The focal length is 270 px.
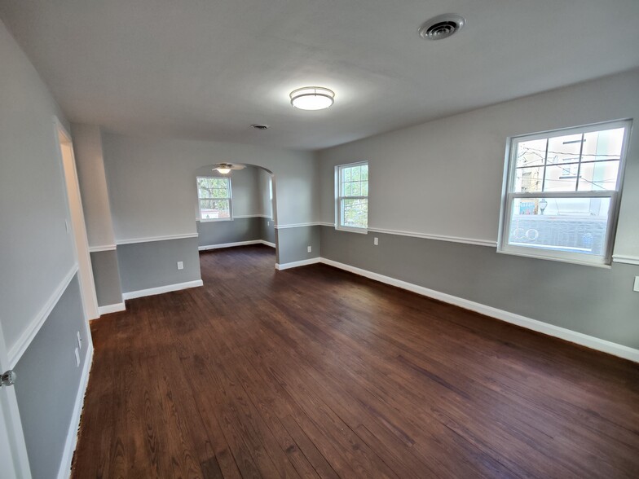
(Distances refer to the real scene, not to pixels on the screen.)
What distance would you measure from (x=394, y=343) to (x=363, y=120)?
2638 millimetres

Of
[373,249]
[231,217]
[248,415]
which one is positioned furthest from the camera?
[231,217]

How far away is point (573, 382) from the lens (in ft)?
7.00

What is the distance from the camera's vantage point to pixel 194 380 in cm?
226

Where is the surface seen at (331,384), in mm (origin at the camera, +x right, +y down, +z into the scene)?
(95, 1159, 2182)

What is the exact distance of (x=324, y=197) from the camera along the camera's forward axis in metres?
5.68

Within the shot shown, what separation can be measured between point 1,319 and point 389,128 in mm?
4044

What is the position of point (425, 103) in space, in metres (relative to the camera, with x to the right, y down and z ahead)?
(1.10, -1.42, 2.84)

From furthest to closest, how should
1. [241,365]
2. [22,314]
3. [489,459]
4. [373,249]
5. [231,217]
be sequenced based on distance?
[231,217] → [373,249] → [241,365] → [489,459] → [22,314]

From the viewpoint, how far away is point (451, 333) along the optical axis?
291 cm

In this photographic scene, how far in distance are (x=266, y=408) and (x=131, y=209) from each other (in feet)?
11.5

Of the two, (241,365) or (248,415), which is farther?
(241,365)

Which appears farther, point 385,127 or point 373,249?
point 373,249

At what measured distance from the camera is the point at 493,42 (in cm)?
172

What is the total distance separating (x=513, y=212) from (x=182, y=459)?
3638mm

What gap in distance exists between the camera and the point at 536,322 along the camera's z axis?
2885 mm

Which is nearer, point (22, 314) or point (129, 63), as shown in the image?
point (22, 314)

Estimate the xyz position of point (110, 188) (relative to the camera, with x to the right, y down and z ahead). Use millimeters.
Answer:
(-2894, -705, 3770)

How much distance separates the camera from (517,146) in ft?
9.62

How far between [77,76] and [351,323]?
10.9ft

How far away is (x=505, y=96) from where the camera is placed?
2.70 meters

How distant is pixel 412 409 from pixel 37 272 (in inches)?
95.9

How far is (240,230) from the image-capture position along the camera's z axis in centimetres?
823
